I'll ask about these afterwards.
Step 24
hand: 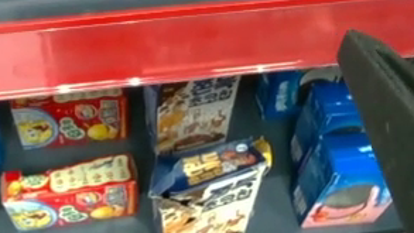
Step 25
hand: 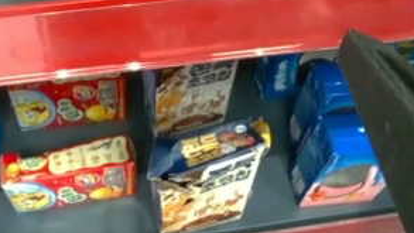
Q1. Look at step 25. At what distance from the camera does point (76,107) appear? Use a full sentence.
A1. Point (76,107) sits 58.5 cm from the camera.

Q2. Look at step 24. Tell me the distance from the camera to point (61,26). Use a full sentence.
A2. The range from the camera to point (61,26) is 21.8 cm.

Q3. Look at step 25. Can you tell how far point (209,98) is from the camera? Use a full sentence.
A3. The depth of point (209,98) is 59.4 cm.

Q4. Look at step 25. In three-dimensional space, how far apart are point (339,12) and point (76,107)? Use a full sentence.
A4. Taking depth into account, point (339,12) and point (76,107) are 40.9 cm apart.

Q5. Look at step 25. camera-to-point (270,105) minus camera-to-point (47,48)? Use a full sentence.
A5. The extra depth of point (270,105) over point (47,48) is 46.2 cm.

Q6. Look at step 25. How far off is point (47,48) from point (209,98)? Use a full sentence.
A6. The distance of point (209,98) from point (47,48) is about 38.4 cm.

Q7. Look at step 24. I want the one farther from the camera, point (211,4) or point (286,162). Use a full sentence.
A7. Of point (211,4) and point (286,162), the more remote from the camera is point (286,162).

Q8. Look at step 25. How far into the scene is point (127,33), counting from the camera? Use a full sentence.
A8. Point (127,33) appears at a camera distance of 22.7 cm.

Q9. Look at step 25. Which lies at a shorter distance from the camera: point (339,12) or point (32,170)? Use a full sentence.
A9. Comparing point (339,12) and point (32,170), the smaller distance from the camera belongs to point (339,12).

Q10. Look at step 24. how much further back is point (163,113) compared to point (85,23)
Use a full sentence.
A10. Point (163,113) is farther from the camera than point (85,23) by 34.4 cm.

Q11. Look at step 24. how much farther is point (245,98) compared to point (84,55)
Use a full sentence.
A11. The offset in depth of point (245,98) relative to point (84,55) is 47.1 cm.

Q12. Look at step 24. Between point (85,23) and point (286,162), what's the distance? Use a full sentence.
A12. The distance of point (85,23) from point (286,162) is about 48.3 cm.

